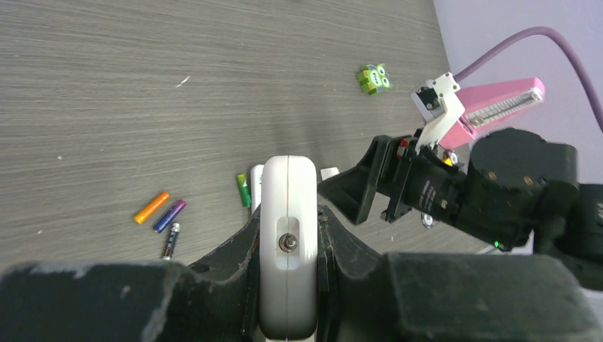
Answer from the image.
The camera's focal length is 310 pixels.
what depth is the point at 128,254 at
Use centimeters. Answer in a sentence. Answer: Looking through the camera, the point at 128,254 is about 32.2 cm away.
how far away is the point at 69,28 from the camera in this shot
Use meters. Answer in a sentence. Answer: The distance from the camera to the point at 69,28 is 0.328 m.
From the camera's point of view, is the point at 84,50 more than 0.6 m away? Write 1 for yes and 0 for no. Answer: 0
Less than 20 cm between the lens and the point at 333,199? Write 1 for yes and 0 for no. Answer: 0
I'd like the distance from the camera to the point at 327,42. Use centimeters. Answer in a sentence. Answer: The point at 327,42 sits 54.8 cm from the camera.
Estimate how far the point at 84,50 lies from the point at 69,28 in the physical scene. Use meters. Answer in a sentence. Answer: The straight-line distance between the point at 69,28 and the point at 84,50 is 0.026 m.
